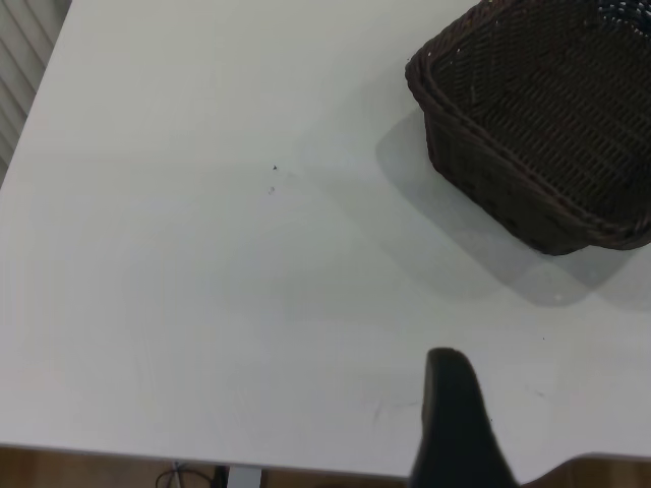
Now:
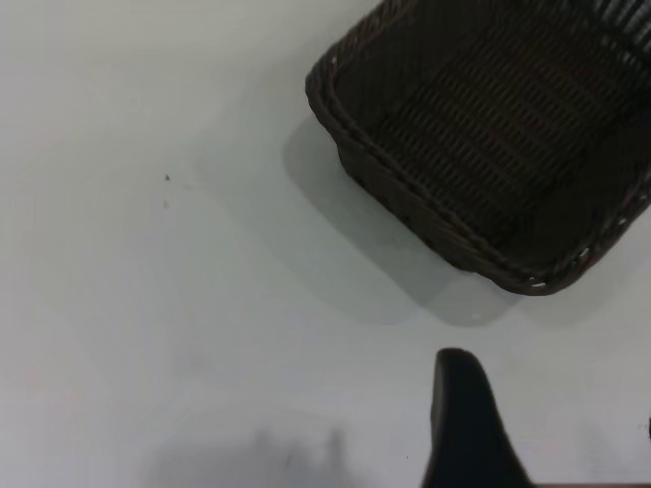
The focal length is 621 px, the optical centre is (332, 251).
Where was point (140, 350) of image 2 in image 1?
[244, 306]
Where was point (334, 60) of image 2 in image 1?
[429, 54]
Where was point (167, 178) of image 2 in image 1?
[273, 167]
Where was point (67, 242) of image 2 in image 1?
[186, 214]
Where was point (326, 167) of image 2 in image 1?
[414, 163]
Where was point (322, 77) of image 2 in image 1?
[420, 65]
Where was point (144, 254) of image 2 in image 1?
[251, 227]
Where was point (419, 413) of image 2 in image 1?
[502, 380]
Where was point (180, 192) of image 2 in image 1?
[284, 178]
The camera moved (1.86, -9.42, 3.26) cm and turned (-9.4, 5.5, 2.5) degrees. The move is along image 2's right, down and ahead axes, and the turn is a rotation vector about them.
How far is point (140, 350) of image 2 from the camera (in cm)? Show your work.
Match in image 1: (244, 306)
Lens distortion: small
Without the rotation = (244, 306) rotated by (9.4, -5.5, -2.5) degrees = (183, 209)
Parallax in y = 209 - 350 = -141 px
Pixels from centre = 209 - 251 = -42 px
Depth = (focal length × move down - pixels from centre × move ahead) / parallax = (621 × (-9.42) - (-42) × 3.26) / (-141) = (-5849.82 - (-136.92)) / (-141) = -5712.9 / (-141) = 40.5 cm
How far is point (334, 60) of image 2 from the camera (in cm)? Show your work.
Match in image 1: (429, 54)
Lens distortion: small
Without the rotation = (429, 54) rotated by (9.4, -5.5, -2.5) degrees = (362, -66)
Parallax in y = -66 - 60 = -126 px
Pixels from centre = -66 - 251 = -317 px
Depth = (focal length × move down - pixels from centre × move ahead) / parallax = (621 × (-9.42) - (-317) × 3.26) / (-126) = (-5849.82 - (-1033.42)) / (-126) = -4816.4 / (-126) = 38.2 cm
